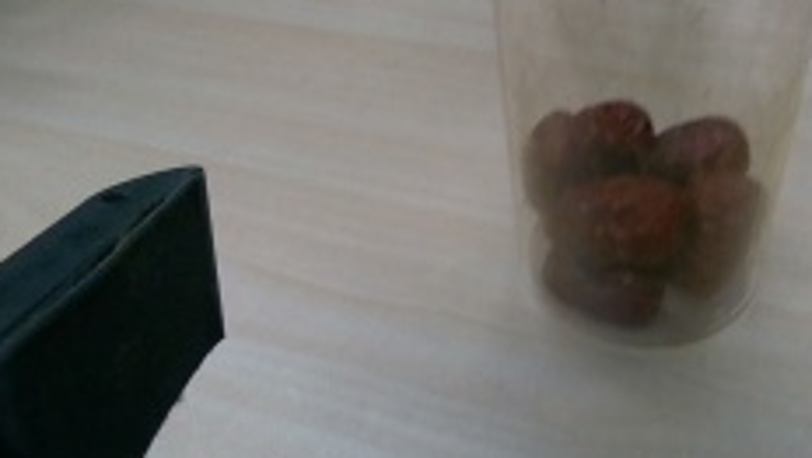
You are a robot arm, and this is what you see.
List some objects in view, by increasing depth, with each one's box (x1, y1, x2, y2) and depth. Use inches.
1. brown nut: [574, 98, 654, 175], 5.8 in
2. brown nut: [648, 115, 749, 182], 5.8 in
3. brown nut: [676, 171, 760, 297], 6.3 in
4. brown nut: [546, 175, 690, 269], 6.4 in
5. brown nut: [542, 252, 665, 329], 7.0 in

